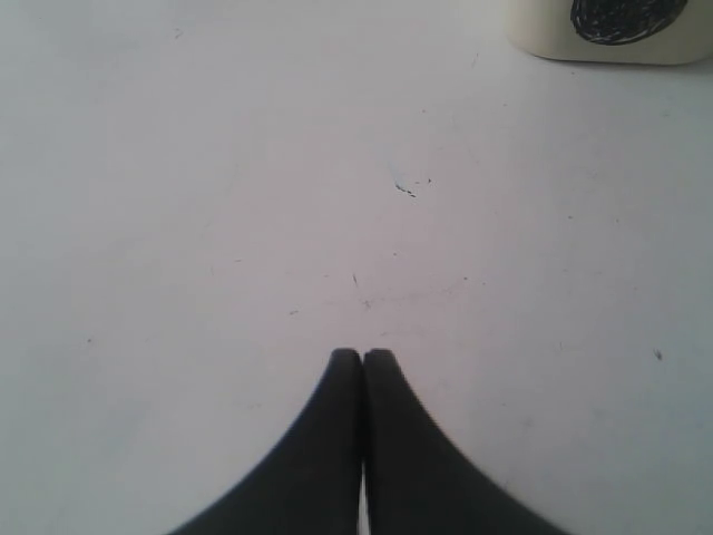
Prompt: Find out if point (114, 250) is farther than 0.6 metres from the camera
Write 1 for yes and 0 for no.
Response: 0

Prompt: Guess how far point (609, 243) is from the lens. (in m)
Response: Looks like 0.28 metres.

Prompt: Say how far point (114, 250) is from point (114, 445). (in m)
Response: Straight line: 0.11 metres.

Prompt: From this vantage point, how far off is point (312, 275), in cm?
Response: Approximately 27 centimetres.

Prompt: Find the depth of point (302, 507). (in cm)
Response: Point (302, 507) sits about 6 centimetres away.

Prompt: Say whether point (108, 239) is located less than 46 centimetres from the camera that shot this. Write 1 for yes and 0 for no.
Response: 1

